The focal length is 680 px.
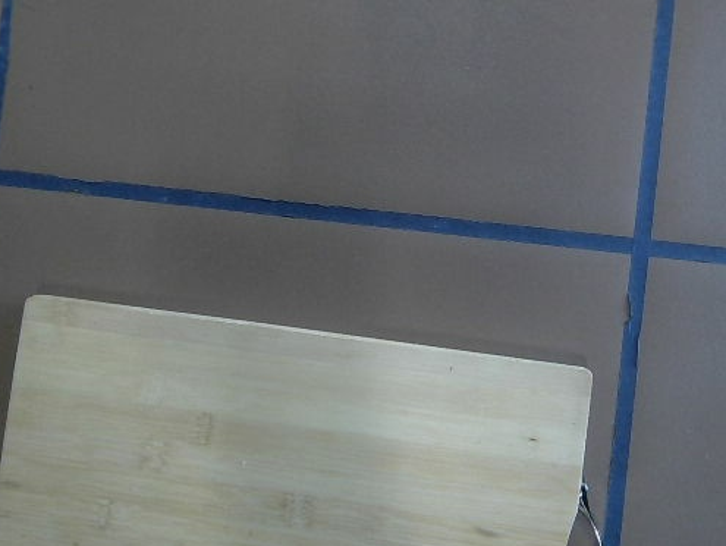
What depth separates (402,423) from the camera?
1.293 feet

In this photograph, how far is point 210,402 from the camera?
1.321ft

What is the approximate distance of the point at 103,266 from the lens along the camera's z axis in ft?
1.394

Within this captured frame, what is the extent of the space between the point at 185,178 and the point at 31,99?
110 mm

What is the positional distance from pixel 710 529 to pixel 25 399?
16.10 inches

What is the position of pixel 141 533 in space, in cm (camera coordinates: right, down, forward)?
(-12.8, 15.0, 40.3)

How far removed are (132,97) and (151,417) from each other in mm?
196

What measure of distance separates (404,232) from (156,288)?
0.155 meters

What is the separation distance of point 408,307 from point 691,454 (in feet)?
0.618

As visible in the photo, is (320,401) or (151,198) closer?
(320,401)

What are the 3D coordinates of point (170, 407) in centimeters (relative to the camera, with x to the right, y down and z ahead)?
(-11.1, 7.8, 40.4)

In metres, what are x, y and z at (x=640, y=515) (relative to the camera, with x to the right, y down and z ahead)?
(0.163, 0.143, 0.395)

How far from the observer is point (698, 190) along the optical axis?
0.398 meters

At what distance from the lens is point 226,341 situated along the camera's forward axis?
40.4 cm

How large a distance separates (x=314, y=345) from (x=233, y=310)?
56mm

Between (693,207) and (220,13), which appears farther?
(220,13)

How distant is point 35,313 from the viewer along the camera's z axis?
1.351 ft

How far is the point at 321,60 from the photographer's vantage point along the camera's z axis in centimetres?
41.9

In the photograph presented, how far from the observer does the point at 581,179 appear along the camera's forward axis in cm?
40.4

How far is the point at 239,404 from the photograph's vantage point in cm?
40.1

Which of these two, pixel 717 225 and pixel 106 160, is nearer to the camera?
pixel 717 225
